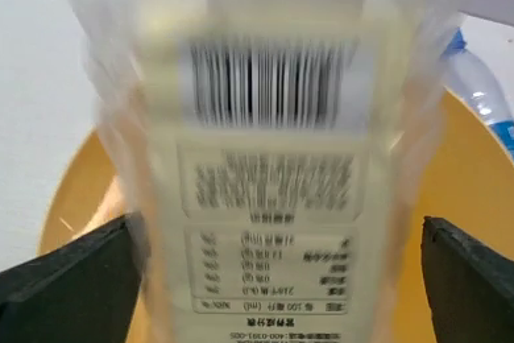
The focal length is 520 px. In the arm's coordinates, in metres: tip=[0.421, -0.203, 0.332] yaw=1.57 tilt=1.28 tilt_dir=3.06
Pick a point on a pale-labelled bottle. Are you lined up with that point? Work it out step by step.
Pale-labelled bottle: at (272, 112)
Spot straight below the gripper: (281, 228)
Error right in the image ≈ -0.013 m
Error up in the image ≈ 0.011 m
Image right, in the arm's axes = (cos(yaw), sin(yaw)) = (cos(1.57), sin(1.57)) = (0.001, 1.000)
Image up, in the arm's axes = (-sin(yaw), cos(yaw)) = (-1.000, 0.001)
Move = error right × image right + error up × image up = -0.013 × (0.001, 1.000) + 0.011 × (-1.000, 0.001) = (-0.011, -0.013) m
Target = tip + move = (0.421, -0.203) + (-0.011, -0.013) = (0.410, -0.216) m
Length of the move = √((-0.011)² + (-0.013)²) = 0.017 m
Lined up (within 0.02 m)? 0.017 < 0.02, so yes
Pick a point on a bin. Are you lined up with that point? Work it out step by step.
Bin: at (475, 166)
Spot straight below the gripper: (281, 228)
Error right in the image ≈ 0.128 m
Error up in the image ≈ 0.068 m
Image right, in the arm's axes = (cos(yaw), sin(yaw)) = (cos(1.57), sin(1.57)) = (0.001, 1.000)
Image up, in the arm's axes = (-sin(yaw), cos(yaw)) = (-1.000, 0.001)
Move = error right × image right + error up × image up = 0.128 × (0.001, 1.000) + 0.068 × (-1.000, 0.001) = (-0.068, 0.128) m
Target = tip + move = (0.421, -0.203) + (-0.068, 0.128) = (0.353, -0.075) m
Length of the move = √((-0.068)² + 0.128²) = 0.145 m
Lined up (within 0.02 m)? 0.145 ≥ 0.02, so no
